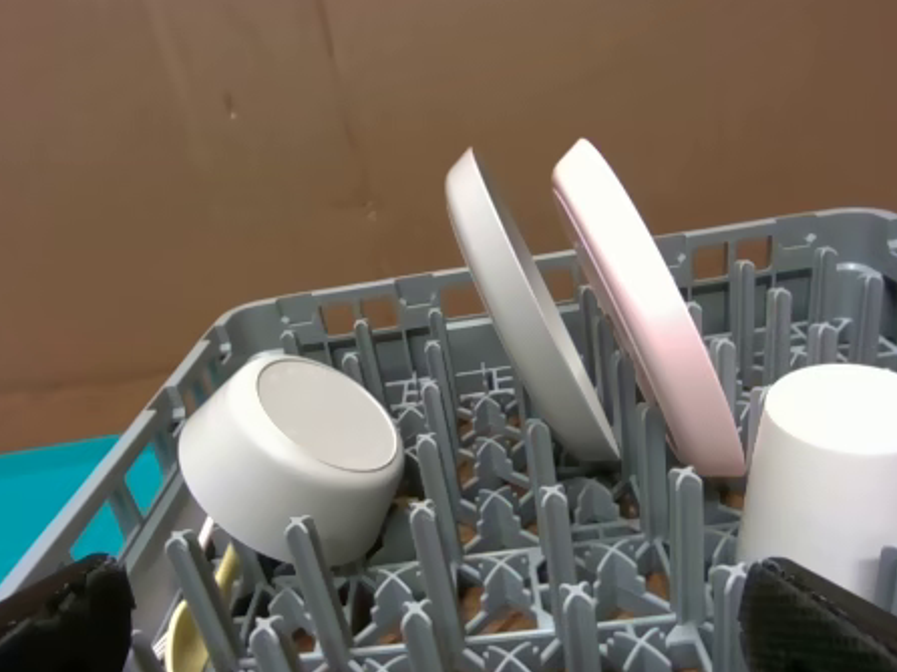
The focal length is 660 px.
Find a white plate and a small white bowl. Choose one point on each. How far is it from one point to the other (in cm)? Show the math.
White plate: at (517, 304), depth ≈ 27.5 cm
Small white bowl: at (290, 451), depth ≈ 29.5 cm
Gap across the image ≈ 11.9 cm
Depth gap = 29.5 − 27.5 = 2.0 cm
Straight-line distance = √(gap across the image² + depth gap²) = √(11.9² + 2.0²) = 12.1 cm
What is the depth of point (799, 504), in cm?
23.2
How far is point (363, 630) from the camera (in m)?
0.32
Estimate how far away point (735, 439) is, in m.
0.27
